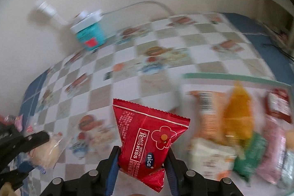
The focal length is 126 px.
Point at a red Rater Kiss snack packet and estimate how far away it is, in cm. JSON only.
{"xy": [148, 140], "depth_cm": 10.0}
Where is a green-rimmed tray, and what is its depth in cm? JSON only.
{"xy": [230, 77], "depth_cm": 18.2}
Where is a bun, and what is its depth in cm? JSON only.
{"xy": [46, 152], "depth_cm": 13.3}
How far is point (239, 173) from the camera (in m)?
0.124
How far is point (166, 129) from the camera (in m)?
0.099
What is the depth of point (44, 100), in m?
0.381
